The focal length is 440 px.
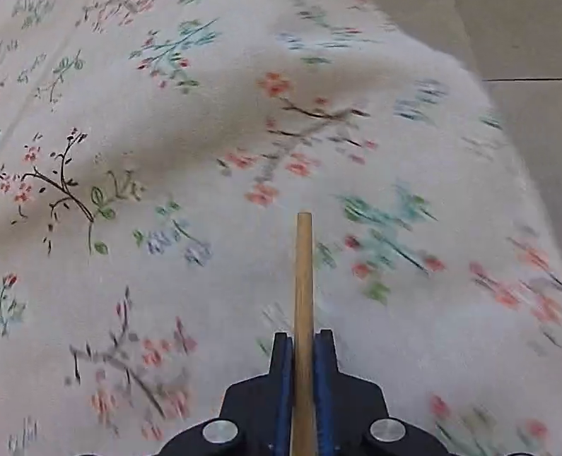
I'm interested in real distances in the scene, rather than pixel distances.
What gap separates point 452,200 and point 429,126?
0.033 metres

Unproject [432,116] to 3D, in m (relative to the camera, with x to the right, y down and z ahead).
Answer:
(0.059, -0.044, 0.160)

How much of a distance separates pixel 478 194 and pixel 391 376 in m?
0.071

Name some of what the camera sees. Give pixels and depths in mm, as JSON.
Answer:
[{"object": "wooden chopstick", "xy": [303, 268], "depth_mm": 138}]

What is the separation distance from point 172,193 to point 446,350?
0.116m

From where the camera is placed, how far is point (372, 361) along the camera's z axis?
0.130 m

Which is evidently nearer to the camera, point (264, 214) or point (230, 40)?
point (264, 214)

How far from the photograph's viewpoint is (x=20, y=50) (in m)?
0.231

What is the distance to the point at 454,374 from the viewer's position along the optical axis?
0.401 feet

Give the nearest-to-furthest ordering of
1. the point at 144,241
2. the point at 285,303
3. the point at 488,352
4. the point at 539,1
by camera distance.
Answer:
the point at 488,352 → the point at 285,303 → the point at 144,241 → the point at 539,1

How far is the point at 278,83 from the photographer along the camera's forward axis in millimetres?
170

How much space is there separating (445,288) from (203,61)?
134 mm

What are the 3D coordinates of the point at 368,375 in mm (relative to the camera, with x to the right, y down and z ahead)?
(27, 46, 129)

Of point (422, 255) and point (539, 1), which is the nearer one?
point (422, 255)

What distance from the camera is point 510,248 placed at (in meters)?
0.135

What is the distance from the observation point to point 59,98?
19.9 centimetres

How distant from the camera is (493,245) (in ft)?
0.448

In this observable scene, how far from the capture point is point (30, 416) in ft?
0.488
